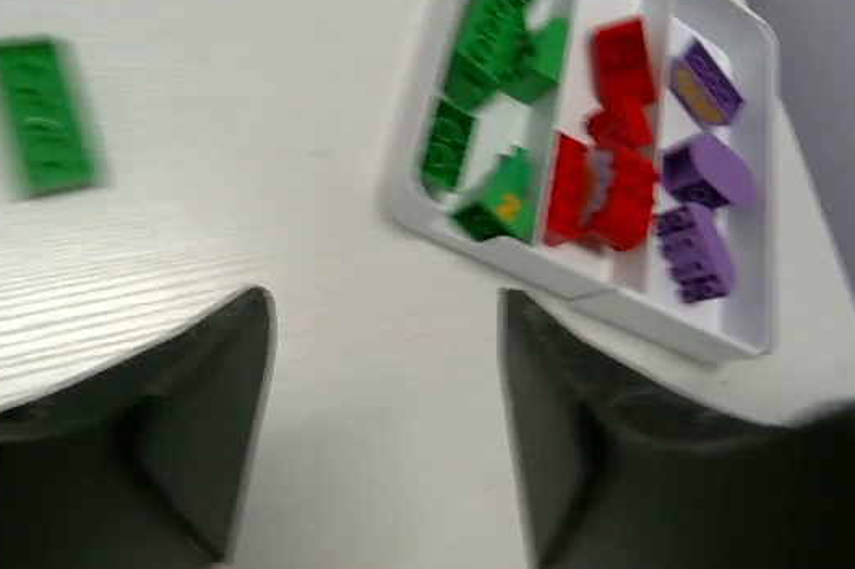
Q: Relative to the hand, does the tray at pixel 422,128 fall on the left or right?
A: right
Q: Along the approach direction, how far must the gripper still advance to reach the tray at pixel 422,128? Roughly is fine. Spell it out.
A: one hundred fifty-six millimetres
